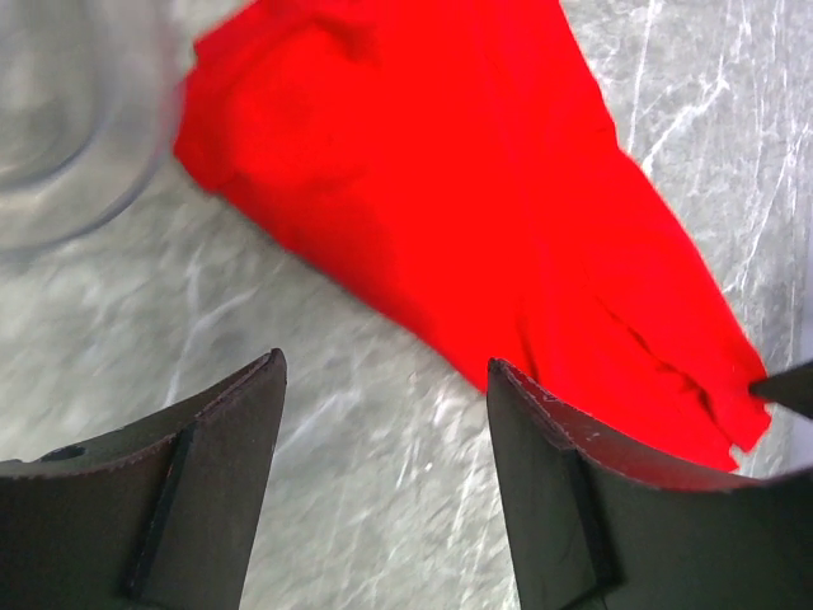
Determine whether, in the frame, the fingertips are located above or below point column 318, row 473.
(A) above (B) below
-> A
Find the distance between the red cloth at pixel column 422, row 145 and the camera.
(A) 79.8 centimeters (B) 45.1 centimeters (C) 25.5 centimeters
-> C
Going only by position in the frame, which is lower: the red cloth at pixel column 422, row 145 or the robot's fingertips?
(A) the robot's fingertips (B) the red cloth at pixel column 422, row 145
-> A
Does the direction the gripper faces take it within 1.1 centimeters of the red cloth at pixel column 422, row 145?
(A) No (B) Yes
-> A
